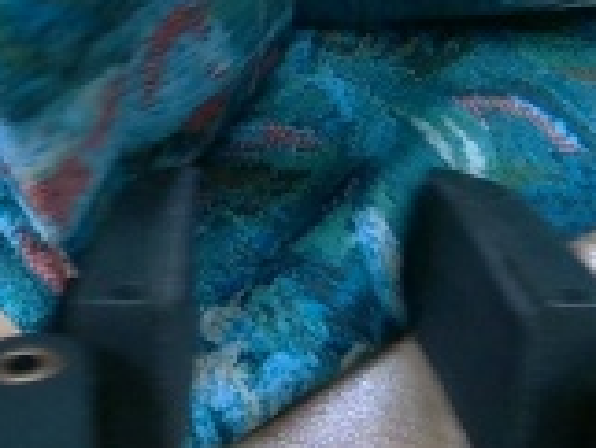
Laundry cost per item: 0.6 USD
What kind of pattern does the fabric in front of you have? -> It has a mottled, multicoloured pattern with curved streaks.
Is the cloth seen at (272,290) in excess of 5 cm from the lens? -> Yes
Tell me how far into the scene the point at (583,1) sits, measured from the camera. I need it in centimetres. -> 11.4 cm
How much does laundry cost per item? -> Laundry costs 0.6 USD per item.
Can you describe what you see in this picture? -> I see my two dark gripper fingers over a crumpled teal and blue patterned cloth with reddish and pale streaks, lying on a light brownish surface.
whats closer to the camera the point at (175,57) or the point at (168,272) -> The point at (168,272)
